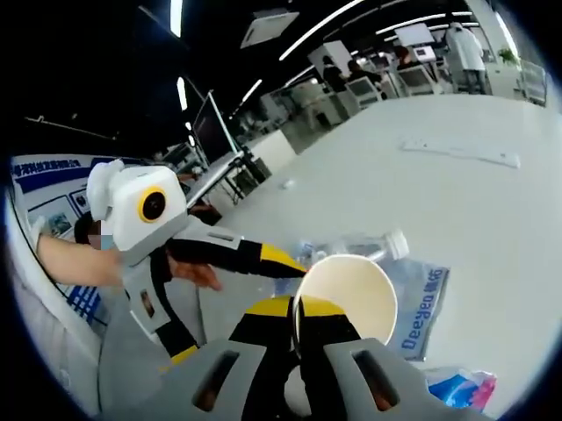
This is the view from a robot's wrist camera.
How far is the surface at (x=177, y=305) from where the picture was taken?
(A) 3 in (B) 7 in (C) 14 in (D) 1 in
Answer: (C) 14 in
Please determine whether the surface at (x=408, y=297) is closer to the camera than the surface at (x=213, y=333).
(A) Yes (B) No
Answer: (A) Yes
Depth estimate for the surface at (x=443, y=232), please.
(A) 4 in (B) 7 in (C) 2 in (D) 1 in
Answer: (B) 7 in
What's the camera-distance offset of the surface at (x=364, y=63) beyond the surface at (x=341, y=320)?
(A) 92 in (B) 152 in
Answer: (A) 92 in
In this image, is the surface at (x=283, y=163) over 49 in away from the camera?
(A) Yes (B) No
Answer: (A) Yes
Can you estimate how far the surface at (x=408, y=297) is from the surface at (x=213, y=333)?
(A) 25 in (B) 17 in (C) 12 in
Answer: (C) 12 in
What is the Euclidean distance between the surface at (x=177, y=305) and the surface at (x=364, y=63)?
(A) 159 in (B) 36 in (C) 17 in (D) 76 in
Answer: (A) 159 in
